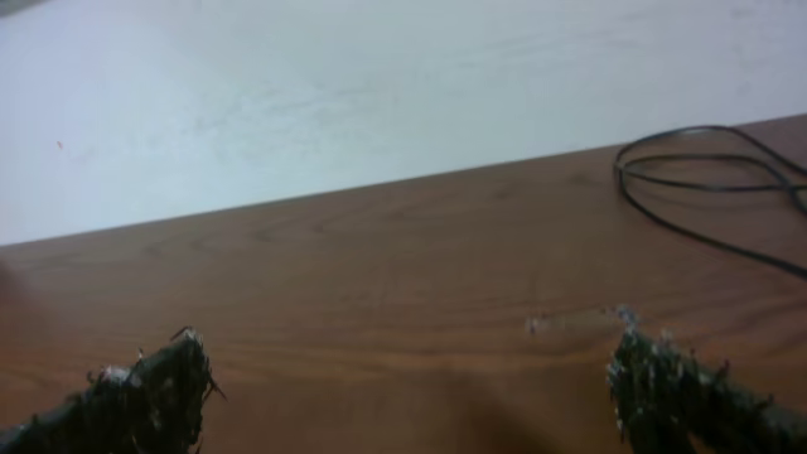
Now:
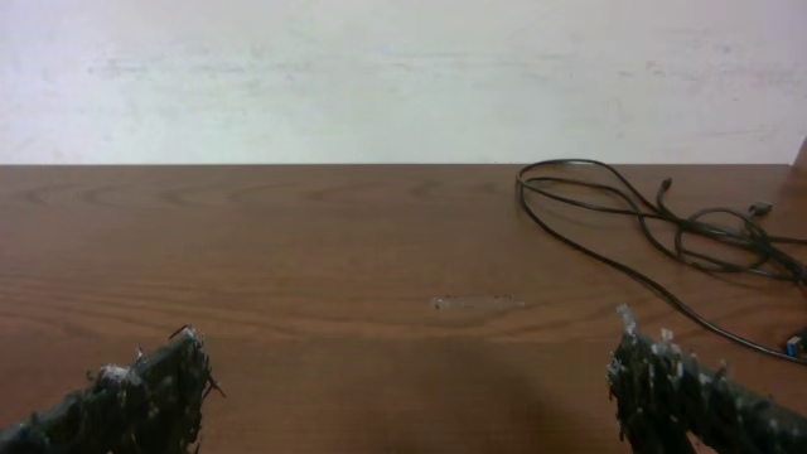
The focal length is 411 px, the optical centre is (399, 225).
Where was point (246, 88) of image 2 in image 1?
[315, 119]
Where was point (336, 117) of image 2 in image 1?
[405, 131]
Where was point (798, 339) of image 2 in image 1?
out of view
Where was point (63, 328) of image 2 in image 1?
hidden
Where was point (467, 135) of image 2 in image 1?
[548, 124]
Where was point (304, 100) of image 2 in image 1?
[371, 120]
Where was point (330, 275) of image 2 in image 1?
[414, 302]
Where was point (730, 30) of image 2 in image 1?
out of view
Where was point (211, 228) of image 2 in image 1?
[297, 263]
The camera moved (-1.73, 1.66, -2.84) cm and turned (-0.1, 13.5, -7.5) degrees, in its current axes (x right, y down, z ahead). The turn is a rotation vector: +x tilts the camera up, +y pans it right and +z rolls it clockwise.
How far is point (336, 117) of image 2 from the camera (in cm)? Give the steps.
Match in image 1: (405, 131)
Lens distortion: small
With the camera's turn undone = (405, 131) rotated by (0.1, -13.5, 7.5) degrees = (320, 123)
Parallax in x = 320 - 336 = -16 px
Pixels from centre = 320 - 399 = -79 px
Depth = (focal length * move right - pixels from centre * move ahead) / parallax = (411 * (-1.73) - (-79) * (-2.84)) / (-16) = (-711.03 - 224.36) / (-16) = -935.39 / (-16) = 58.5 cm
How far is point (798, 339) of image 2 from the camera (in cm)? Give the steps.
Match in image 1: out of view, so can't triangulate
Depth by eye: about 31.3 cm
